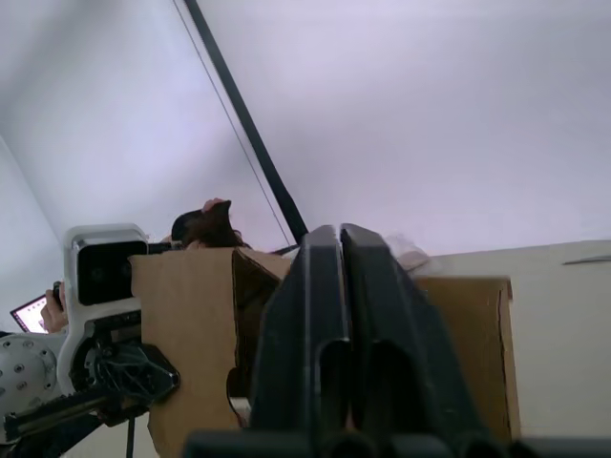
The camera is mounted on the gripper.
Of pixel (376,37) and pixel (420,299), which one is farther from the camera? When pixel (420,299) and pixel (376,37) are compared by camera distance, the farther is pixel (376,37).
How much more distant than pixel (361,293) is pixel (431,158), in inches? How much farther pixel (431,158) is than pixel (361,293) from the camera: 24.9 inches.
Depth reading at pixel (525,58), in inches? In camera coordinates, pixel (525,58) has a depth of 21.7 inches.
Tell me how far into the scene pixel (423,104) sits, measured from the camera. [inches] The z-distance from the camera to pixel (423,104) is 26.5 inches.
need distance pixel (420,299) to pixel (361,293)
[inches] The vector from pixel (420,299) to pixel (361,293) has a length of 0.5 inches.
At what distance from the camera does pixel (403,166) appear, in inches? In this image, the depth of pixel (403,166) is roughly 29.3 inches.
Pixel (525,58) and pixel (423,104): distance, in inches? The vector from pixel (525,58) to pixel (423,104) has a length of 6.7 inches.
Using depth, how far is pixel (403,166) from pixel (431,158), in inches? The distance from pixel (403,166) to pixel (431,158) is 2.4 inches.
